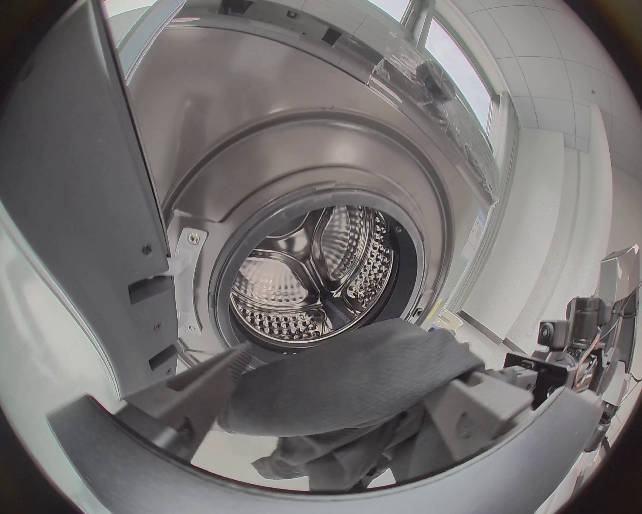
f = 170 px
Input: How much distance separates the camera from point (270, 267) (inches)?
Output: ~19.0 in
Input: If you stretched a string from point (473, 245) straight to point (220, 137), how long would it be (inches)?
Output: ~18.1 in
Input: how far past point (220, 137) is point (463, 311), depth-wise
Use inches.
Output: ~65.9 in
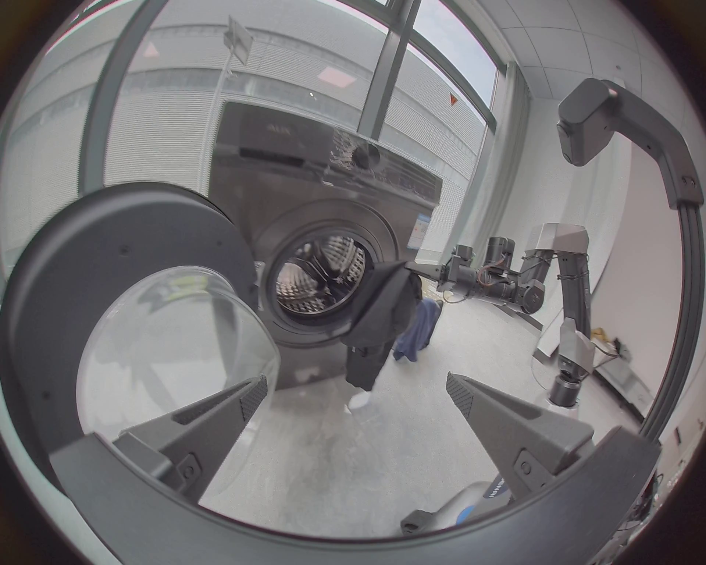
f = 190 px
Input: How much distance separates the camera from point (481, 350) (inches)?
Output: ~47.6 in
Input: If you stretched a string from point (432, 229) straight to point (498, 358), how long would it be (inches)?
Output: ~52.5 in
Input: how far past point (260, 257) is point (463, 236), depth-wise
Use inches.
Output: ~58.6 in
